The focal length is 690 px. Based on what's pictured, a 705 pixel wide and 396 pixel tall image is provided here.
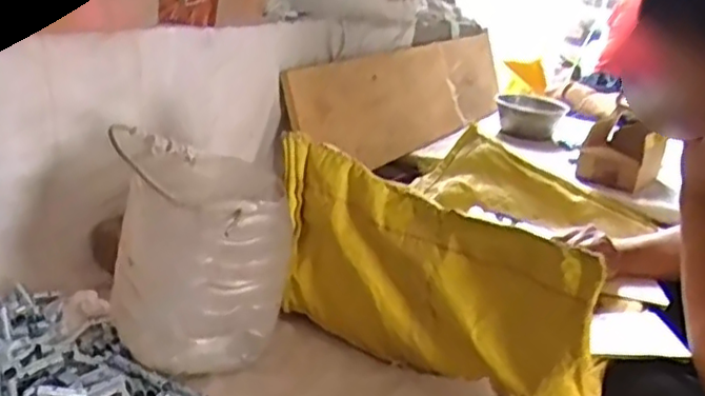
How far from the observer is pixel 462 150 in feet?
3.656

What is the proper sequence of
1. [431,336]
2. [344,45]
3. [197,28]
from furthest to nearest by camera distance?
1. [344,45]
2. [197,28]
3. [431,336]

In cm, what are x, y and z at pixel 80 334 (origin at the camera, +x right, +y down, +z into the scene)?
(-26.0, 13.0, 66.4)

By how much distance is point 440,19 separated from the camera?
1.231 metres

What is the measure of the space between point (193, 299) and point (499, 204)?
600mm

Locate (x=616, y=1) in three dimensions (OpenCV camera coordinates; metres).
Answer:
(0.709, -0.528, 1.867)

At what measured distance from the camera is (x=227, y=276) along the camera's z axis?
62.2 centimetres

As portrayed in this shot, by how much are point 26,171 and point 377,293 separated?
0.345 meters

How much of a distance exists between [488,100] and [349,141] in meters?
0.409

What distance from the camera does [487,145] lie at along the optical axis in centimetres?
111.0

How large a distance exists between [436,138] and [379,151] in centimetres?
17.9

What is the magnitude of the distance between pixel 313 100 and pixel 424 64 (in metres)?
0.302

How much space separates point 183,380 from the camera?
0.624m

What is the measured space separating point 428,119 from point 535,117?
0.856ft

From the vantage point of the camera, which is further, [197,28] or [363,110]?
[363,110]

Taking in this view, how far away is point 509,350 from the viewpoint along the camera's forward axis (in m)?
0.615

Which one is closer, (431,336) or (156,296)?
(156,296)

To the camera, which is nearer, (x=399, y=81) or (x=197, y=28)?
(x=197, y=28)

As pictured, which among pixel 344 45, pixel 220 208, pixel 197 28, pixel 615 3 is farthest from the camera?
pixel 615 3

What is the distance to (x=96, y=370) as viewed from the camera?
0.595 metres

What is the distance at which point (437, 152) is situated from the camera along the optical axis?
122.6 centimetres

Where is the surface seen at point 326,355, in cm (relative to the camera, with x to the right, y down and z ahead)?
(-2.6, 16.0, 70.6)

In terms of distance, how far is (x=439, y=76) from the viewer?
1243 millimetres
